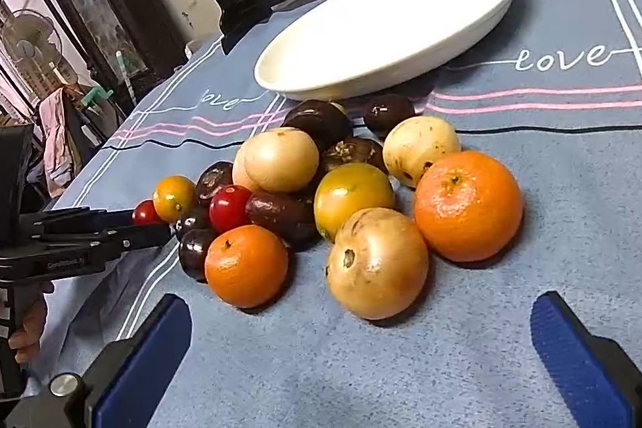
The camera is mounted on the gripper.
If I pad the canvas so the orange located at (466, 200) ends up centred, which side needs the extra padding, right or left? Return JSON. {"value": "right"}
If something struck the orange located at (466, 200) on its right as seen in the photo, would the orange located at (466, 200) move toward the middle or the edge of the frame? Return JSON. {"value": "the middle"}
